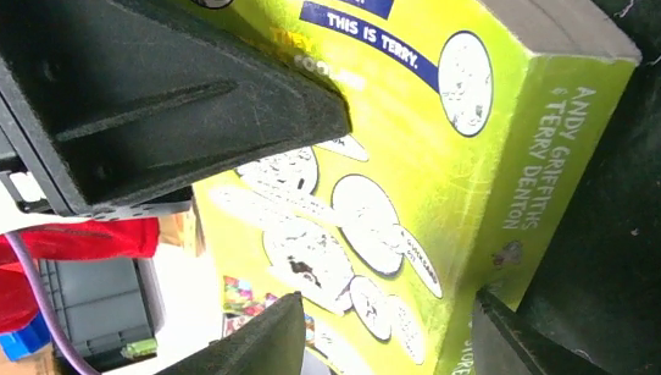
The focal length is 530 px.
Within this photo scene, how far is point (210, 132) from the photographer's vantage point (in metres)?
0.163

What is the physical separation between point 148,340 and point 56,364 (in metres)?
0.316

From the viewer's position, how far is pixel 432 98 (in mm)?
124

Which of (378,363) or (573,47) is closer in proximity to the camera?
(573,47)

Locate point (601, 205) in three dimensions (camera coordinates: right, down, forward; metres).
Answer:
(0.065, 0.004, 0.120)

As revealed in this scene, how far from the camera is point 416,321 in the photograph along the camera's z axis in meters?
0.159

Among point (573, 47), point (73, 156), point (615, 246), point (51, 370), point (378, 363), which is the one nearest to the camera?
point (573, 47)

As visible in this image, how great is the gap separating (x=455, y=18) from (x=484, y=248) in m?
0.054

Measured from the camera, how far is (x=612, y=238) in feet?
0.388

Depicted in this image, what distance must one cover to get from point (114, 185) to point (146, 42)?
0.144ft

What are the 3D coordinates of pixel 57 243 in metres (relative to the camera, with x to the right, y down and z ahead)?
(-0.507, 0.108, 1.047)

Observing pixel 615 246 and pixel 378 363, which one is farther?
pixel 378 363

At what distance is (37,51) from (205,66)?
4.1cm

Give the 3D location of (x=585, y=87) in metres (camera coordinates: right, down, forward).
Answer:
(0.050, -0.020, 0.101)

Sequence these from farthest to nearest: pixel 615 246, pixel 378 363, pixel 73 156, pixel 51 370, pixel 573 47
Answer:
pixel 51 370 > pixel 378 363 > pixel 73 156 > pixel 615 246 > pixel 573 47

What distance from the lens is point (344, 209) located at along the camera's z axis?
6.88 inches

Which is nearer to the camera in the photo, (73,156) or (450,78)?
(450,78)

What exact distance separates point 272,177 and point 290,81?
0.171 ft

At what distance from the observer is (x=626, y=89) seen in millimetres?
109

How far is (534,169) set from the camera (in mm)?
114

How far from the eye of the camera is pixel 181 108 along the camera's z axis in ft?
0.523

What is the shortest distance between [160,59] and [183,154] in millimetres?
29

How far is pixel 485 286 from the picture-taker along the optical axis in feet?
0.454
